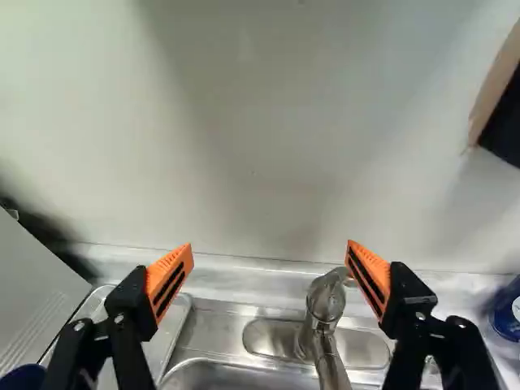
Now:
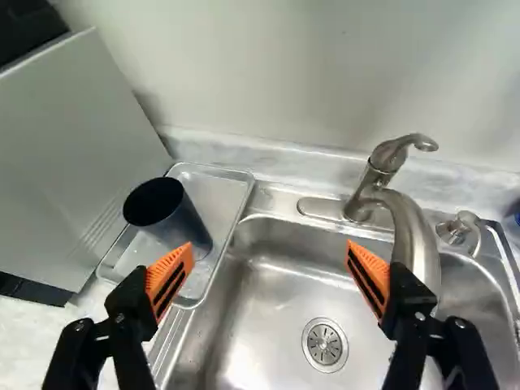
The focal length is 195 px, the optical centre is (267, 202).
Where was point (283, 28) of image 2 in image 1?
[187, 164]
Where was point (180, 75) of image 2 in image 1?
[89, 201]
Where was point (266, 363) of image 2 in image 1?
out of view
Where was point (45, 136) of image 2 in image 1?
out of view
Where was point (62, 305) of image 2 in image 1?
out of view
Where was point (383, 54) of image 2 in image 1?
[298, 184]
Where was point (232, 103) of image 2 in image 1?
[153, 224]
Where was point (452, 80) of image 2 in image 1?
[379, 201]
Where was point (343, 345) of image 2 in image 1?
out of view
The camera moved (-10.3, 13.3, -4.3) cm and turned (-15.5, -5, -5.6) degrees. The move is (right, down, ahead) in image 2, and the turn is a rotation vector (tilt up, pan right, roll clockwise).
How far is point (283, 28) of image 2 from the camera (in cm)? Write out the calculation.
Match in image 1: (187, 164)
Lens distortion: small
Without the rotation = (187, 164) rotated by (15.5, 5, 5.6) degrees = (206, 99)
Shift in x = 206 - 283 = -77 px
Pixels from centre = 206 - 267 = -61 px
Depth = (focal length * move right - pixels from centre * move ahead) / shift = (195 * (-10.3) - (-61) * (-4.3)) / (-77) = (-2008.5 - 262.3) / (-77) = -2270.8 / (-77) = 29.5 cm
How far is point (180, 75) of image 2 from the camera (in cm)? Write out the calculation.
Match in image 1: (89, 201)
Lens distortion: small
Without the rotation = (89, 201) rotated by (15.5, 5, 5.6) degrees = (114, 132)
Shift in x = 114 - 180 = -66 px
Pixels from centre = 114 - 267 = -153 px
Depth = (focal length * move right - pixels from centre * move ahead) / shift = (195 * (-10.3) - (-153) * (-4.3)) / (-66) = (-2008.5 - 657.9) / (-66) = -2666.4 / (-66) = 40.4 cm
